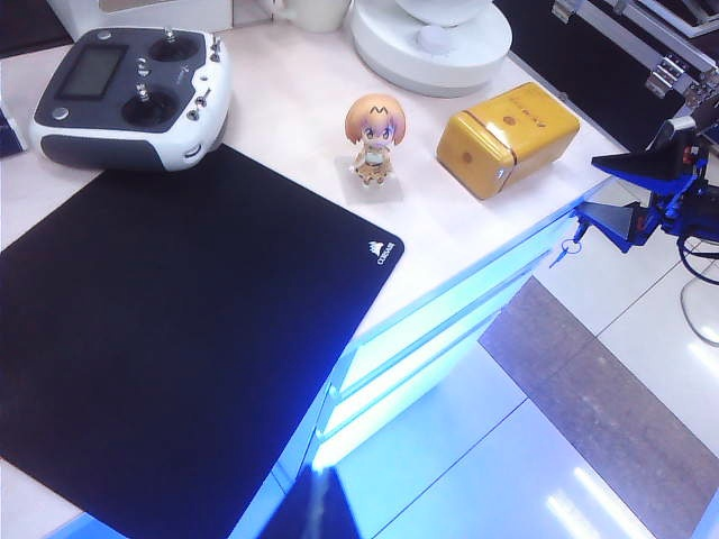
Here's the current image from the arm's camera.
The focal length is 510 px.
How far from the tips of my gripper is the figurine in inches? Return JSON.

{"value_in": 15.8}

